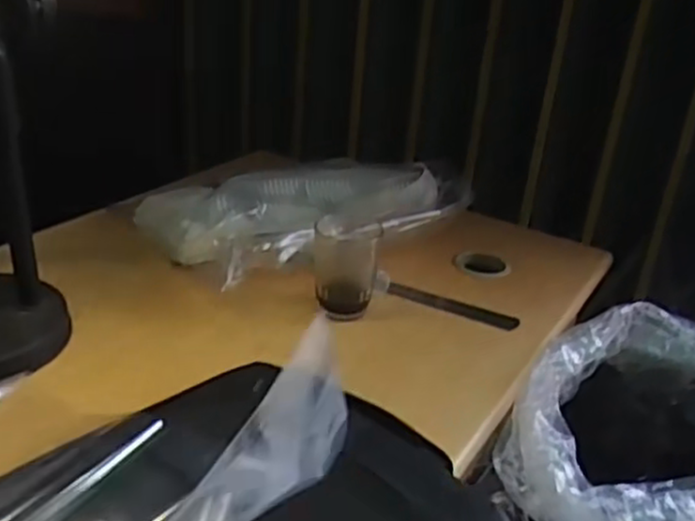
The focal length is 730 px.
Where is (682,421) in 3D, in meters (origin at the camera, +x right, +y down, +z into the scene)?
(0.376, 0.180, 0.818)

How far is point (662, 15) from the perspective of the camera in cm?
104.2

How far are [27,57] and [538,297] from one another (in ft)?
1.839

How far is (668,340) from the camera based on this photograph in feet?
2.674

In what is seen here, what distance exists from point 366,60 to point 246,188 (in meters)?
0.547

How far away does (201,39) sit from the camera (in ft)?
4.959

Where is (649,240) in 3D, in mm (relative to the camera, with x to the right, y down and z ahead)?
(487, -33, 1177)

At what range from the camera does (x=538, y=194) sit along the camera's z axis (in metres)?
1.234

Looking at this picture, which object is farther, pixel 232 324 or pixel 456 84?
pixel 456 84

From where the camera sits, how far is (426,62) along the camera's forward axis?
125.2 centimetres

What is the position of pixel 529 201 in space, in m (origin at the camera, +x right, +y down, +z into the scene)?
(0.311, -0.100, 1.247)

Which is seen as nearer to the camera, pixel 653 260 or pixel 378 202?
pixel 378 202

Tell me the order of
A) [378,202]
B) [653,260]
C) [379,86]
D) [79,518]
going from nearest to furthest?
[79,518] < [378,202] < [653,260] < [379,86]

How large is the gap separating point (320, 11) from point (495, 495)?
962mm

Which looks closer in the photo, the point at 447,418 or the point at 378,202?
the point at 447,418

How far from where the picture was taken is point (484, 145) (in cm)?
124.7

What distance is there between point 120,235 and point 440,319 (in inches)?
15.27

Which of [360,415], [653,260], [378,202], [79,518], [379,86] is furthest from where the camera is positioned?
[379,86]

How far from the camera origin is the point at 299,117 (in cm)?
142.1

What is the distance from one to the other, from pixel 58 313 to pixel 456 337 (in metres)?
0.390

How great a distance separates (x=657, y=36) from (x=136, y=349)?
85.2cm

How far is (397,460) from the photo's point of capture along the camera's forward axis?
0.531m

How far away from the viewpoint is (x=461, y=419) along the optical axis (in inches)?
24.02
